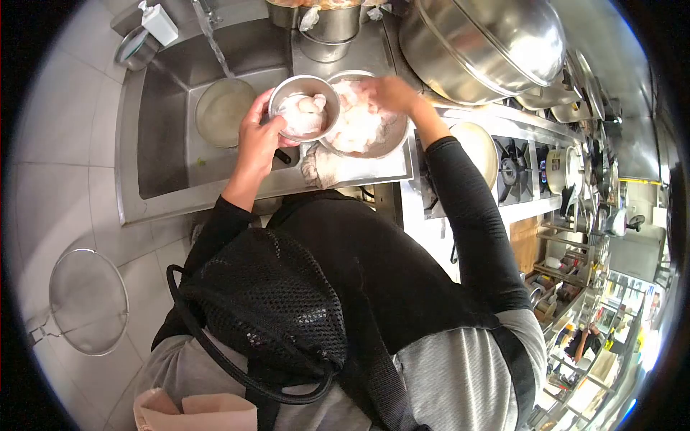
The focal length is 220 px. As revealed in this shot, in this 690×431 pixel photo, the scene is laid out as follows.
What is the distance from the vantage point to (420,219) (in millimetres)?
704

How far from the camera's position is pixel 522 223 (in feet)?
5.69

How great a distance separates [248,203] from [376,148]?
31.5 centimetres

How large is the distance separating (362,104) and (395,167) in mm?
189

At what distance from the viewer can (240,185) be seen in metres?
0.30

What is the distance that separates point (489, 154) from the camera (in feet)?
2.11

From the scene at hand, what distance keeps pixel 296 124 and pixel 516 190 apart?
0.97 metres

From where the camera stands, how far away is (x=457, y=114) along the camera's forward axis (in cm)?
83.9

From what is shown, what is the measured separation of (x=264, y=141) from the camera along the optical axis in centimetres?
29.6

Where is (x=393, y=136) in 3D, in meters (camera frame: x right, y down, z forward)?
(0.112, -0.197, 0.501)

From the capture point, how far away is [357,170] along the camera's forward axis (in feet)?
1.76

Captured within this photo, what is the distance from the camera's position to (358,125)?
47.9 centimetres

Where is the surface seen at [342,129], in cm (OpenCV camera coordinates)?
(-0.8, -19.8, 46.8)

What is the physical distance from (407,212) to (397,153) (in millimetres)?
212

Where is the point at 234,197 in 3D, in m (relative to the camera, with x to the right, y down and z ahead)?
(-0.167, -0.032, 0.301)

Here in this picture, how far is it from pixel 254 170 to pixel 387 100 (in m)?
0.27

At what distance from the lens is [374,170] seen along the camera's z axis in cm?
55.6

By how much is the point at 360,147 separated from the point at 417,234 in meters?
0.37
